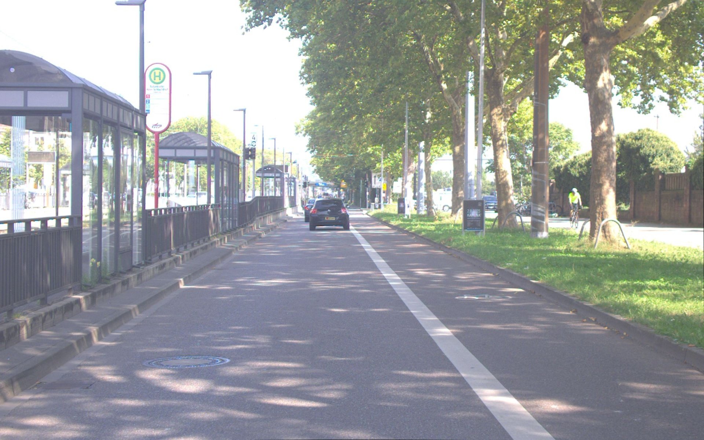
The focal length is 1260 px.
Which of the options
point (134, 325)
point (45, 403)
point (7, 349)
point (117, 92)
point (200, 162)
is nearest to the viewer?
point (45, 403)

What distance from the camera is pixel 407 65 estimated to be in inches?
1908

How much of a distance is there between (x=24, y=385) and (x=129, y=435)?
6.54ft

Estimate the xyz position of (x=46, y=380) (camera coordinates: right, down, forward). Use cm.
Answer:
(-254, 137, 1054)

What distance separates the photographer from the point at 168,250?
22715 millimetres

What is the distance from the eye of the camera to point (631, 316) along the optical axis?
45.1 ft

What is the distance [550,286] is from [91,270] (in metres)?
6.76

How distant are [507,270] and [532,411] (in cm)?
1423

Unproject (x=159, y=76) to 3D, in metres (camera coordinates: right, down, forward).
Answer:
(-3.78, -2.74, 24.97)

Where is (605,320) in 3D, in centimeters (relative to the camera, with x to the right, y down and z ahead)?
(294, 120, 1442)

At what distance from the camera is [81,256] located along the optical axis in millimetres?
15029

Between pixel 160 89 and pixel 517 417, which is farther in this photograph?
pixel 160 89

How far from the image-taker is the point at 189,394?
979 cm

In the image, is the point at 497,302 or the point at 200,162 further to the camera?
the point at 200,162

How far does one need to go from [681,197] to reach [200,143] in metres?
24.1

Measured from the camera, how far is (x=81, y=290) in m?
15.1

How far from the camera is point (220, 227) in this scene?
108 ft

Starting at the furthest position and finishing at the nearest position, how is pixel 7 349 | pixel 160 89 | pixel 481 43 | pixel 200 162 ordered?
pixel 481 43 > pixel 200 162 > pixel 160 89 > pixel 7 349

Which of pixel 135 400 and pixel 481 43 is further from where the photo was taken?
pixel 481 43

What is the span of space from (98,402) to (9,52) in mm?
7408

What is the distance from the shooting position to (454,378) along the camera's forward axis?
411 inches

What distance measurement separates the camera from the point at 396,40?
48.0 meters

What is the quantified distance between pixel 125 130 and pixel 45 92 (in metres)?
2.76
